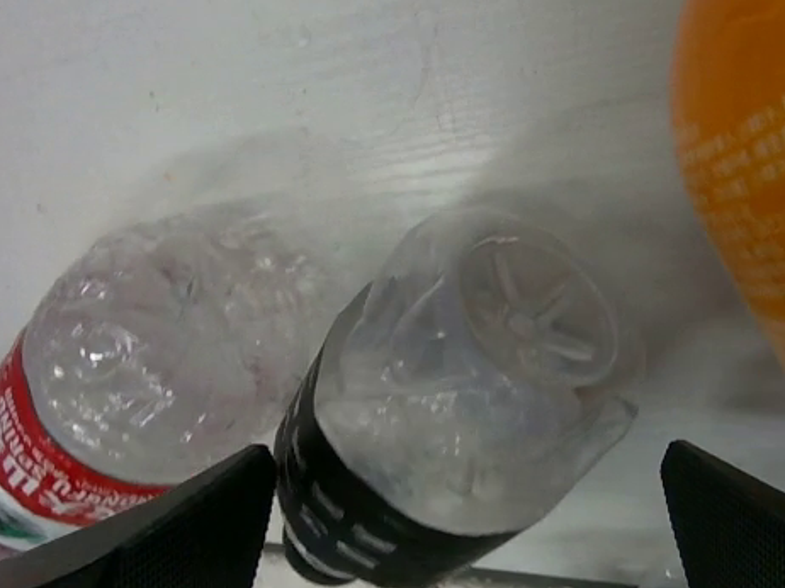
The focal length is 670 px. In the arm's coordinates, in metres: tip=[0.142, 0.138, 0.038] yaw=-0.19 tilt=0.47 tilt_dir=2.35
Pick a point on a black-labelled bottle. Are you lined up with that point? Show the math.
Black-labelled bottle: at (429, 422)
Where the gripper would land: (469, 444)
Offset right in the picture ≈ 0.002 m
Offset up in the picture ≈ 0.024 m
Picture right, in the arm's axes = (cos(yaw), sin(yaw)) = (cos(-0.19), sin(-0.19)) = (0.982, -0.189)
Picture up, in the arm's axes = (-sin(yaw), cos(yaw)) = (0.189, 0.982)
Move = offset right · picture right + offset up · picture up = 0.002 · (0.982, -0.189) + 0.024 · (0.189, 0.982) = (0.007, 0.023) m
New position = tip + move = (0.142, 0.138) + (0.007, 0.023) = (0.149, 0.161) m
Length of the move = √(0.007² + 0.023²) = 0.024 m
Lined up (within 0.02 m)? 0.024 ≥ 0.02, so no
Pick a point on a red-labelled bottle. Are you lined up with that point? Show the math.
Red-labelled bottle: at (89, 388)
Where the gripper would land: (469, 444)
Offset right in the picture ≈ -0.082 m
Offset up in the picture ≈ 0.011 m
Picture right, in the arm's axes = (cos(yaw), sin(yaw)) = (cos(-0.19), sin(-0.19)) = (0.982, -0.189)
Picture up, in the arm's axes = (-sin(yaw), cos(yaw)) = (0.189, 0.982)
Move = offset right · picture right + offset up · picture up = -0.082 · (0.982, -0.189) + 0.011 · (0.189, 0.982) = (-0.078, 0.026) m
New position = tip + move = (0.142, 0.138) + (-0.078, 0.026) = (0.064, 0.164) m
Length of the move = √((-0.078)² + 0.026²) = 0.082 m
Lined up (within 0.02 m)? 0.082 ≥ 0.02, so no
